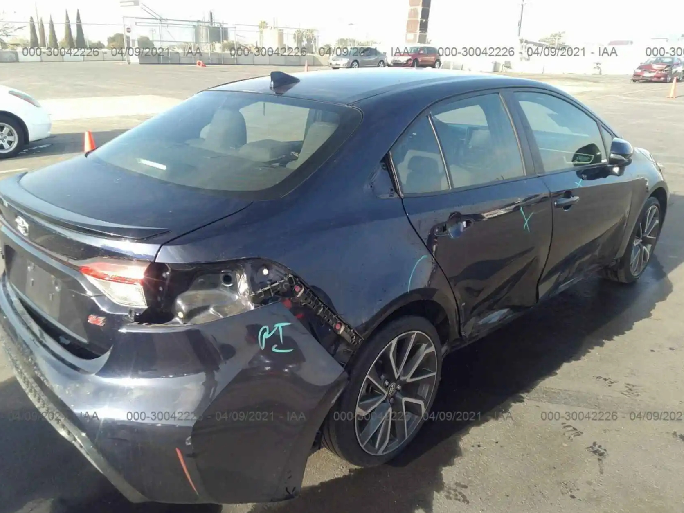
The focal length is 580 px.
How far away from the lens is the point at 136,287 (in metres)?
1.95

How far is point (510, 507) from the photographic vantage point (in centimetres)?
259

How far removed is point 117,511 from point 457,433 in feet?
5.60

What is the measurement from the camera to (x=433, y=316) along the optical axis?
9.53ft

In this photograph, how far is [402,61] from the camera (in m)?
39.9

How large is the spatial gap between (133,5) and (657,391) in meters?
56.0

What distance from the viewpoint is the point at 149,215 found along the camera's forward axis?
212 cm

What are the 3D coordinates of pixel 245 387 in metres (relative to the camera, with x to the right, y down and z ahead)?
(-0.34, 0.46, 2.00)

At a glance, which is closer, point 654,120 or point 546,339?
point 546,339

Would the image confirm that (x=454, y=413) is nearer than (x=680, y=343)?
Yes

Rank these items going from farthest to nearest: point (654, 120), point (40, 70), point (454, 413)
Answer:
point (40, 70), point (654, 120), point (454, 413)

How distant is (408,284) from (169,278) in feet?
3.51

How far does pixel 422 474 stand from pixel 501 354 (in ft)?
4.52

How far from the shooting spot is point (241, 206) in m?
2.20

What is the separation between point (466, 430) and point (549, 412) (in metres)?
0.55

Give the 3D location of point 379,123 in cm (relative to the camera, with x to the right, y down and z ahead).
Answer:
(17, -62, 270)

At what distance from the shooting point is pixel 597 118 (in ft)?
14.0

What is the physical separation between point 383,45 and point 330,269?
196ft

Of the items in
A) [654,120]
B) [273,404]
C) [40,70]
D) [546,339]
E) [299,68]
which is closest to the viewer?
[273,404]

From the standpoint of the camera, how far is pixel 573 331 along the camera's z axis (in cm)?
425

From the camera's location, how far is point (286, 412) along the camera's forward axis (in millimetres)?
2131

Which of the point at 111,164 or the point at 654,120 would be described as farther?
the point at 654,120

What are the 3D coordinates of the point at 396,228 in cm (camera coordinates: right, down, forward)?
(24, -12, 255)
